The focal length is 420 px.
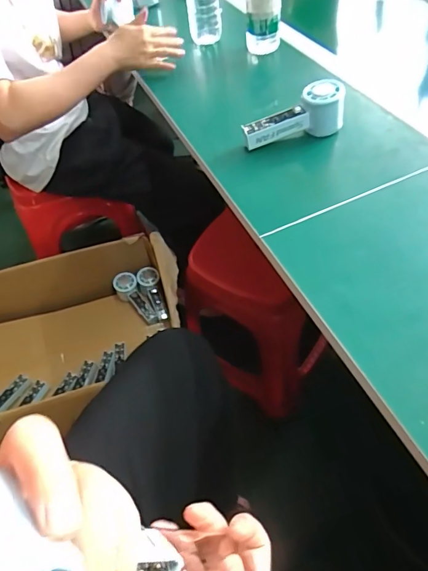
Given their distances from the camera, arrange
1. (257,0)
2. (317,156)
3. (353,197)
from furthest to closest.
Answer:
(257,0) > (317,156) > (353,197)

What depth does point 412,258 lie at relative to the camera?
47.8 centimetres

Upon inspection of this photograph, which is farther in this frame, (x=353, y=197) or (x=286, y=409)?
(x=286, y=409)

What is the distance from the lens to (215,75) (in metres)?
0.875

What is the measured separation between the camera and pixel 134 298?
3.525 ft

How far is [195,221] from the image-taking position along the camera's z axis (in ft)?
3.857

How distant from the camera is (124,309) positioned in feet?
3.593

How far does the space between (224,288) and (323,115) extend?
0.408m

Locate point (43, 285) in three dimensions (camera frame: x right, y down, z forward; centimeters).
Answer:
(-43.2, -0.1, 105.9)

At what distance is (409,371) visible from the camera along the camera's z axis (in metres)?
0.393

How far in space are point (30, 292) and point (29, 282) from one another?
3.4 centimetres

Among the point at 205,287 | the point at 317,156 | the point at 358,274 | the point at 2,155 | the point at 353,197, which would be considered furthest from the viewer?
the point at 2,155

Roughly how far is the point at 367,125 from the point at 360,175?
11.7 centimetres

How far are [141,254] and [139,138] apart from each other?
12.31 inches

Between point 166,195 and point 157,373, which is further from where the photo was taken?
point 166,195

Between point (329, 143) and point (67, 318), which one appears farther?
point (67, 318)

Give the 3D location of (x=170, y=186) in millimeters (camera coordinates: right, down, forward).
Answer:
(-115, -263, 1105)

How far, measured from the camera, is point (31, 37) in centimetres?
92.0

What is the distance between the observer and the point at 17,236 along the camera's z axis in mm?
2031

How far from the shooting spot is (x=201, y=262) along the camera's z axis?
37.15 inches

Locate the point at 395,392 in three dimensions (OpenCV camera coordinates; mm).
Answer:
(166, 98, 382)

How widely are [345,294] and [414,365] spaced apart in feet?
0.336

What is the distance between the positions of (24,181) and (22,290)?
0.272 metres
